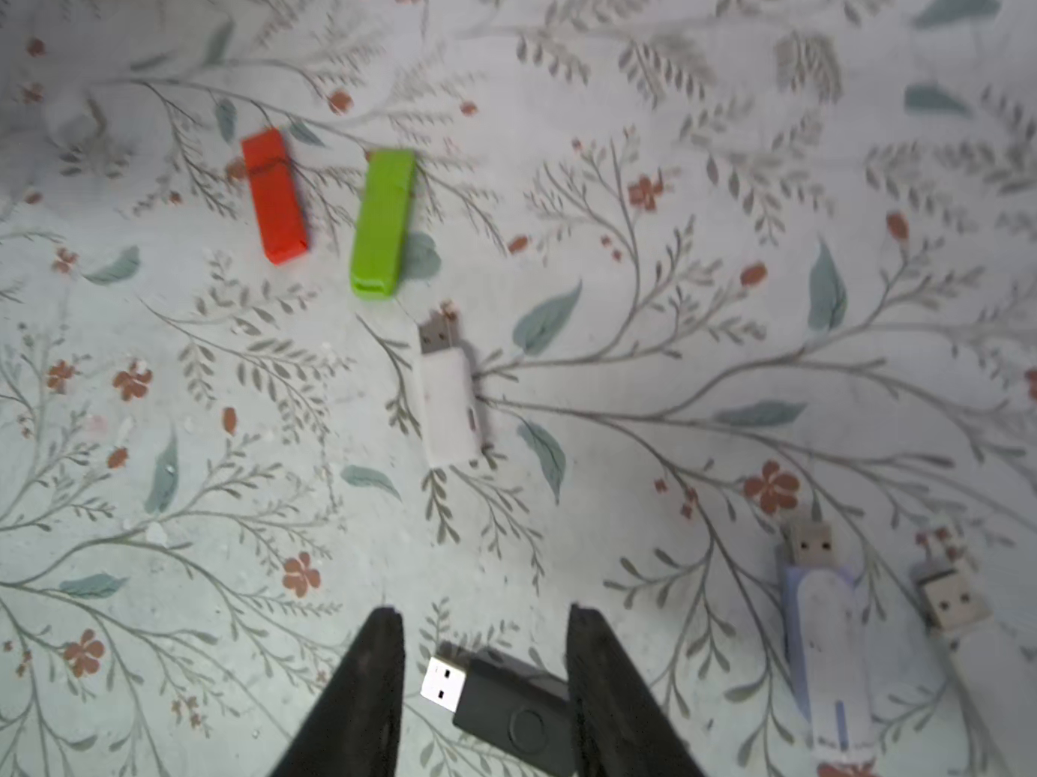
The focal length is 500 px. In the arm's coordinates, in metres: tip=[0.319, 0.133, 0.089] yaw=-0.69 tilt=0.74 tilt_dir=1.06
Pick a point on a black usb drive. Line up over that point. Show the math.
Black usb drive: at (513, 708)
Going straight down, the gripper lands at: (524, 579)
Error right in the image ≈ -0.003 m
Error up in the image ≈ -0.034 m
Image right, in the arm's axes = (cos(yaw), sin(yaw)) = (cos(-0.69), sin(-0.69)) = (0.771, -0.637)
Image up, in the arm's axes = (-sin(yaw), cos(yaw)) = (0.637, 0.771)
Move = error right × image right + error up × image up = -0.003 × (0.771, -0.637) + (-0.034) × (0.637, 0.771) = (-0.024, -0.024) m
New position = tip + move = (0.319, 0.133) + (-0.024, -0.024) = (0.295, 0.109) m
Distance to move = √((-0.024)² + (-0.024)²) = 0.034 m
Lined up before the move (within 0.02 m)? 0.034 ≥ 0.02, so no
